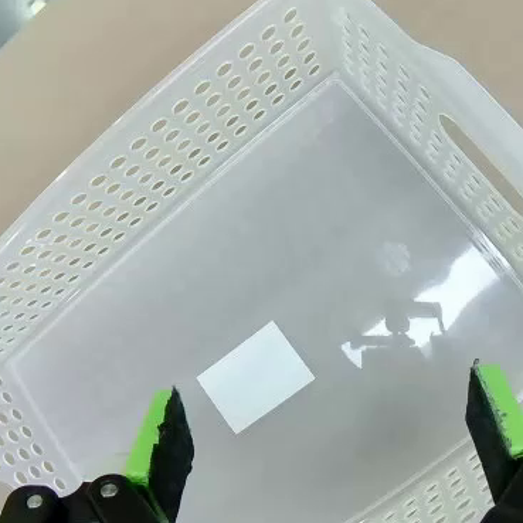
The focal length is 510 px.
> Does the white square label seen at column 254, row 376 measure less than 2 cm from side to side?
no
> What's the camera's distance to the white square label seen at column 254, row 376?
24.5 cm
